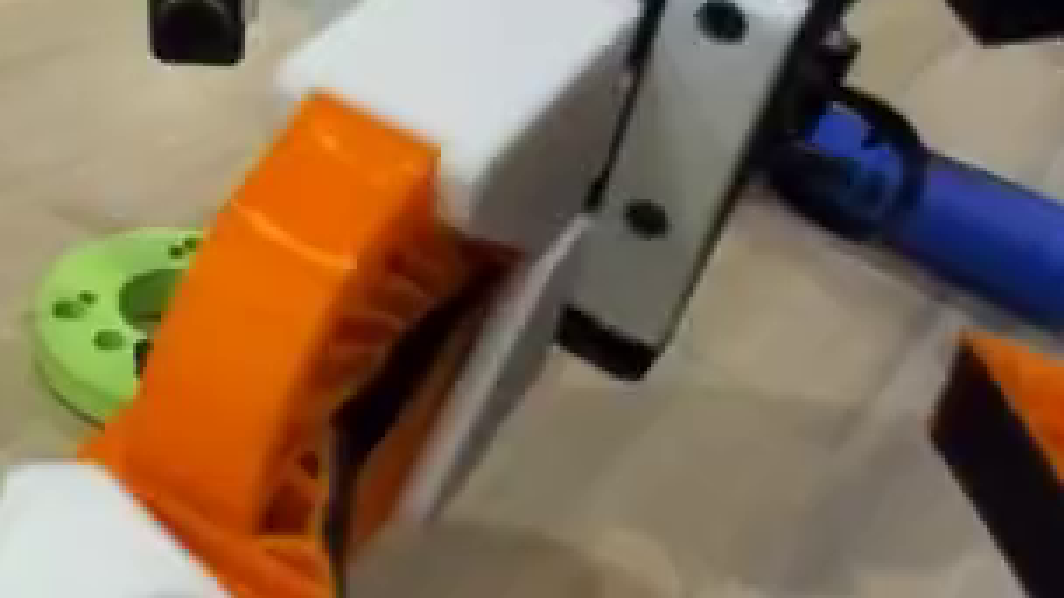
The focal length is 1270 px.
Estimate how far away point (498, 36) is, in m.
0.17
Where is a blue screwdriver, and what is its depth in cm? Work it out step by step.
Position in the image: (999, 239)
Edge pixels: (957, 285), (1014, 181)
Span in the image = √((1014 − 957)² + (285 − 181)²) = 119 px
True span ≈ 4.8 cm
Depth = focal length × true span ÷ span in the image = 1270 × 4.8 ÷ 119 = 51.2 cm
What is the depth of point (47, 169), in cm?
49.6
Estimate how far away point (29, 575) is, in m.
0.12
